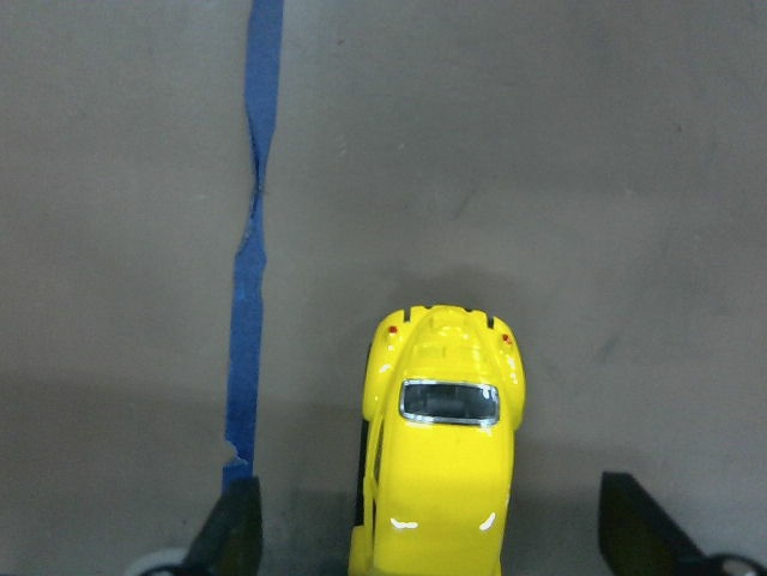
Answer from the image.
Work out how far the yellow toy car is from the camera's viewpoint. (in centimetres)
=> The camera is 15 cm from the yellow toy car.
